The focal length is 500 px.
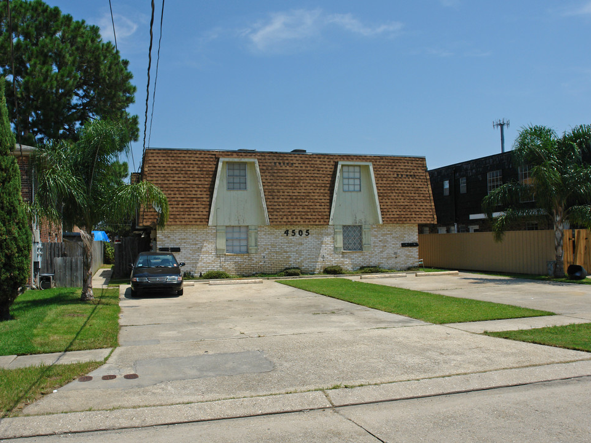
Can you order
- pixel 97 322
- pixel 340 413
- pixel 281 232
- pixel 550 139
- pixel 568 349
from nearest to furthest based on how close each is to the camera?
pixel 340 413 → pixel 568 349 → pixel 97 322 → pixel 550 139 → pixel 281 232

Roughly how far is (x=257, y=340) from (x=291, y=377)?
2507 mm

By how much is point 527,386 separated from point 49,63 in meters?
29.6

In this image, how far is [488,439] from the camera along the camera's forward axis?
471 cm

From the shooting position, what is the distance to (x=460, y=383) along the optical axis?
21.5 feet

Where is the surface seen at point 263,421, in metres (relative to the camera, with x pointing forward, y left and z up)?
(5.39, 0.35, -2.16)

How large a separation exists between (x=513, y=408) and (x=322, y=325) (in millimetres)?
5422

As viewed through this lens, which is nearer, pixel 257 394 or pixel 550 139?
pixel 257 394

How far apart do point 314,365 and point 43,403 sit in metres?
3.61

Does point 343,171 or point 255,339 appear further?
point 343,171

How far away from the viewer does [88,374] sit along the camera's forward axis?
7053 mm

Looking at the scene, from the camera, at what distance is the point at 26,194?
19.0m

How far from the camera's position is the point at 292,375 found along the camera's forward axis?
694 centimetres

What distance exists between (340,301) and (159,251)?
972 centimetres

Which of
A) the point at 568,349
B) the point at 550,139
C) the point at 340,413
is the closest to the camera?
the point at 340,413

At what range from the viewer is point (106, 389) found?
20.9ft

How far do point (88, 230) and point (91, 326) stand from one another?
528 centimetres

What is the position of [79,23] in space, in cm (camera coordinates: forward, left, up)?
(2990, 1295, 1187)

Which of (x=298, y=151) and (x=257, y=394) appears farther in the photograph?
(x=298, y=151)

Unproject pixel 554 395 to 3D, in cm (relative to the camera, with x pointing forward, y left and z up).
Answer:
(606, -314, -211)

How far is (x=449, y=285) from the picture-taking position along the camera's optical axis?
751 inches

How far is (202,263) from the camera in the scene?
22.6 meters

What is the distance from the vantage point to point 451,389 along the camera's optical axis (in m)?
6.36
